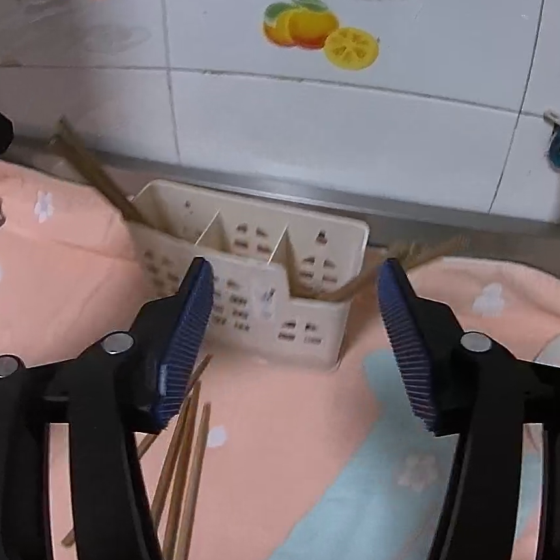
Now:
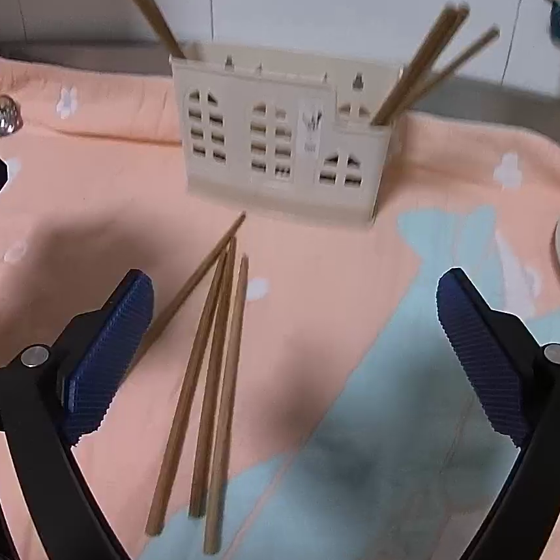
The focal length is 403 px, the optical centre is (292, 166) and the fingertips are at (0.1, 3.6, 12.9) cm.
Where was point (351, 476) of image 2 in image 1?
out of view
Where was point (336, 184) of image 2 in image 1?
[295, 341]
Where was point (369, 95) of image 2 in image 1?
[333, 250]
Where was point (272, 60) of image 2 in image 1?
[232, 209]
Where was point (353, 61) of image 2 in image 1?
[318, 212]
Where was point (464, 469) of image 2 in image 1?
out of view
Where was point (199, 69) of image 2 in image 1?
[149, 234]
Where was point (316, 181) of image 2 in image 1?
[275, 338]
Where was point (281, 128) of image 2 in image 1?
[235, 297]
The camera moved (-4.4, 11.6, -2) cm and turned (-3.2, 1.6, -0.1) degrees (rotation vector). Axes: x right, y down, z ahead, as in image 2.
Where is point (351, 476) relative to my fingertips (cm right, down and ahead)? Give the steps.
Same point in image 1: out of view, so can't triangulate
Depth by eye ≈ 18.6 cm
Right of the camera ≈ 3.6 cm
Down from the camera ≈ 18.6 cm
From the fingertips = (right, down, depth) - fingertips = (3.6, 18.6, 18.6) - (0.1, 3.6, 12.9) = (3.5, 15.0, 5.7) cm
Between the fingers? no
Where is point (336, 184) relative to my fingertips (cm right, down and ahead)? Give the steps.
Same point in image 1: (295, 341)
Lens distortion: too large to triangulate
Depth by eye ≈ 34.8 cm
Right of the camera = (x - centre x) * depth / focal length = (336 - 292) * 34.8 / 403 = 3.8 cm
Down from the camera = (y - centre y) * depth / focal length = (184 - 166) * 34.8 / 403 = 1.6 cm
From the fingertips = (right, down, depth) - fingertips = (3.8, 1.6, 34.8) - (0.1, 3.6, 12.9) = (3.7, -2.0, 21.9) cm
Between the fingers? no
